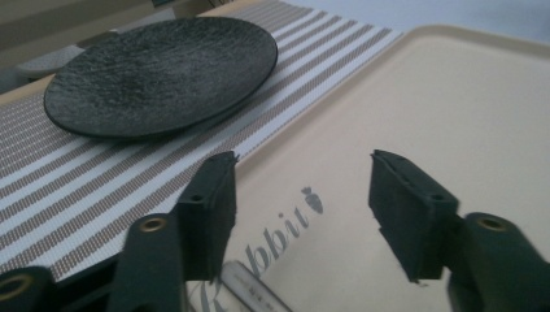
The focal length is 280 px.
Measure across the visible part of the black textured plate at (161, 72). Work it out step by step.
Real size ≈ 20.0 cm
Edge pixels: (48, 116), (274, 40)
Size in the image = √((274 - 48)² + (116 - 40)²) = 238 px
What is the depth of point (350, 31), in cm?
32.5
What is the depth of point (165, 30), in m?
0.321
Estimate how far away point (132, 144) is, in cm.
21.8
